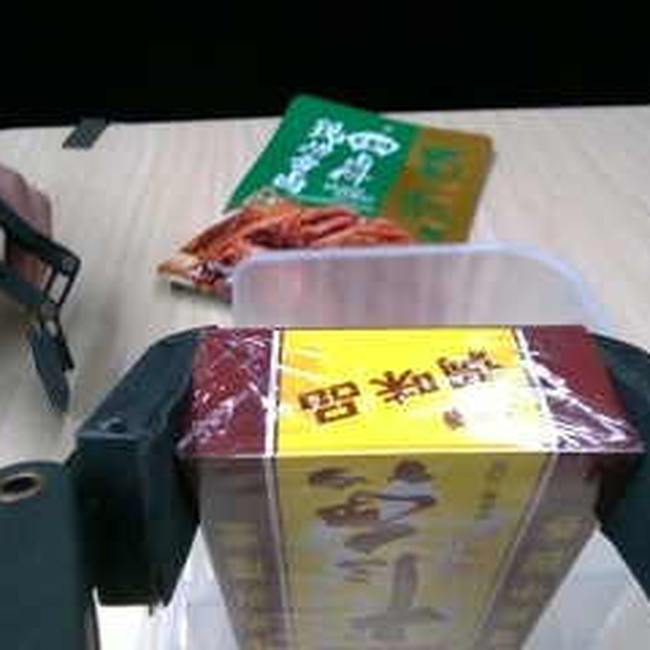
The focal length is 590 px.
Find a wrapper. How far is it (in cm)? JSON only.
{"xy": [407, 456], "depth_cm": 7.6}
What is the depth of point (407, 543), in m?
0.090
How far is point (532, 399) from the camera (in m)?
0.082
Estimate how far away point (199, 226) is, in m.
0.384
